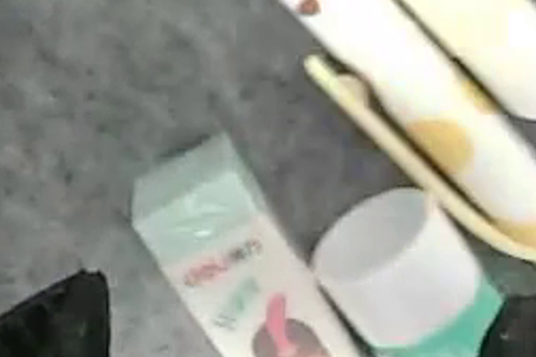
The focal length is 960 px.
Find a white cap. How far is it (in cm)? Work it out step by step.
Location: (392, 264)
Endpoints: (353, 208), (441, 325)
Span in the image = sqrt((441 - 353)**2 + (325 - 208)**2) = 146 px
True span ~ 2.1 cm
Depth = focal length * true span / span in the image = 960 * 2.1 / 146 = 13.8 cm
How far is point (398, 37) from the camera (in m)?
0.124
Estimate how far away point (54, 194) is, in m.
0.142
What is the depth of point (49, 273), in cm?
14.7
